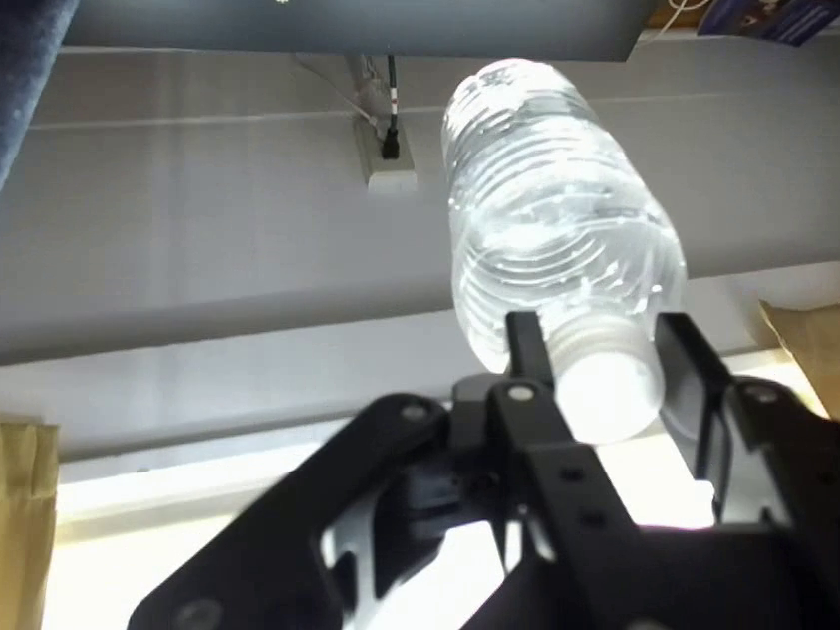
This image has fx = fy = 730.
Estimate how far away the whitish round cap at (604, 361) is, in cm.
16.0
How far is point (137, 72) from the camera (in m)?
1.058
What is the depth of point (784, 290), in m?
1.063
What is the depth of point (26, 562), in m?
0.634
